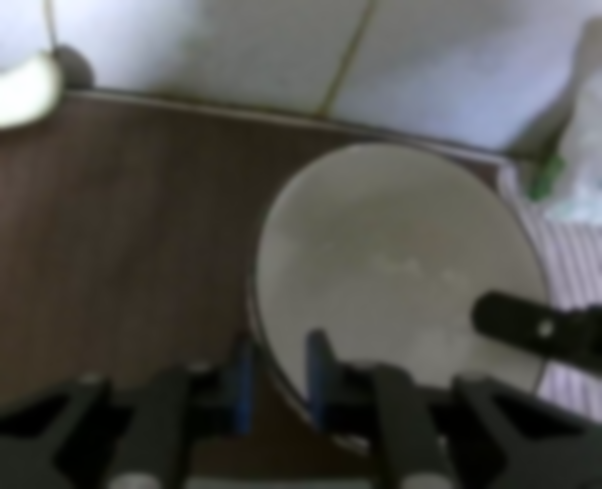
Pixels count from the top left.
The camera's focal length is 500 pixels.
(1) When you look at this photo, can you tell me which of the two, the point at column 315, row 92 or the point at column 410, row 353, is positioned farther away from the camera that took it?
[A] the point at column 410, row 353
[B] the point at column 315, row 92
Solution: [B] the point at column 315, row 92
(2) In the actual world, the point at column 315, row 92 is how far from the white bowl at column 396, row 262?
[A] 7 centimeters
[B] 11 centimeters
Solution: [B] 11 centimeters
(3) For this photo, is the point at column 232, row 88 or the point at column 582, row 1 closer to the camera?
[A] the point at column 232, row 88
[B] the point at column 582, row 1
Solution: [B] the point at column 582, row 1
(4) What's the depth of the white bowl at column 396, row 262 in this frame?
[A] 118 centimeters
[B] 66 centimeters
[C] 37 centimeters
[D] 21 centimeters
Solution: [D] 21 centimeters
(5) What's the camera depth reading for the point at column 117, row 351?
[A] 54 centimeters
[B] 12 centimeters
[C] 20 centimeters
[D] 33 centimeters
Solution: [C] 20 centimeters
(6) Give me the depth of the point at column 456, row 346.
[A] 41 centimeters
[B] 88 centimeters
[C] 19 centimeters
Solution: [C] 19 centimeters
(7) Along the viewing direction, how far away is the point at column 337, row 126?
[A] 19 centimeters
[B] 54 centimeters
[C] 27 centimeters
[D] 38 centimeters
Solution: [C] 27 centimeters
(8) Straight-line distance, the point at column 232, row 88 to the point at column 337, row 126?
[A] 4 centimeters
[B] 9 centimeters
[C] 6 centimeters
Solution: [C] 6 centimeters
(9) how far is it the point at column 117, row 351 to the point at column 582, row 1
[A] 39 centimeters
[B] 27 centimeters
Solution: [B] 27 centimeters
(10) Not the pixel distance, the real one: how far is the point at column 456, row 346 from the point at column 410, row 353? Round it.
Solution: 2 centimeters
